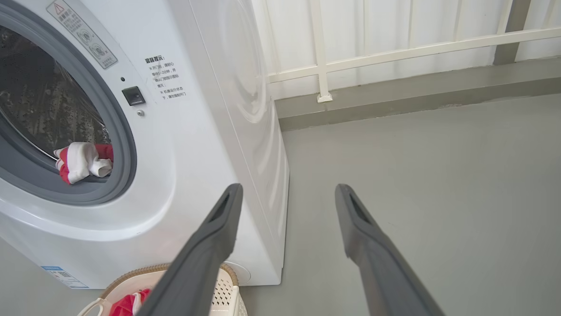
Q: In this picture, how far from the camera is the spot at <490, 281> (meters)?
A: 0.435 meters
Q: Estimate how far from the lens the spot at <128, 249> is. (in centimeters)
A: 46.2 centimeters
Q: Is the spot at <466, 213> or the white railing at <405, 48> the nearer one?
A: The spot at <466, 213>
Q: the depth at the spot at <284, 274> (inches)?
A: 21.5 inches
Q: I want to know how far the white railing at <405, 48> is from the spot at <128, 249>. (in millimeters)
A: 1204 millimeters
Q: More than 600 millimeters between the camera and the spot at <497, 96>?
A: Yes
